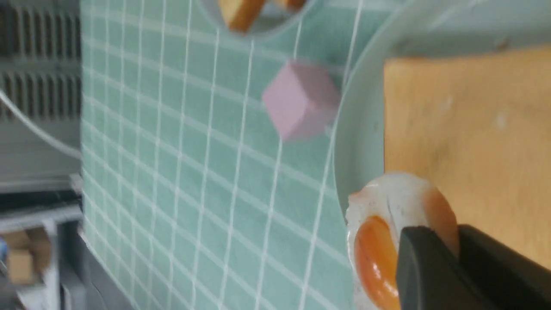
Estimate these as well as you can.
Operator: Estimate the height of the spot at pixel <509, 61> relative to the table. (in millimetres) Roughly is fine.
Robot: Roughly 15 mm
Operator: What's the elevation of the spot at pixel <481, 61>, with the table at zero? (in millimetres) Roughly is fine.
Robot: Roughly 15 mm
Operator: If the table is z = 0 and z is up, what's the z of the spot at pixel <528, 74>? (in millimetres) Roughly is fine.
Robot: Roughly 17 mm
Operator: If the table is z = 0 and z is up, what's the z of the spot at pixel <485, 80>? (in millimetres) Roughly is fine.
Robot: Roughly 19 mm
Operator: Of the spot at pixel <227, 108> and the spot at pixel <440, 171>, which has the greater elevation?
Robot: The spot at pixel <440, 171>
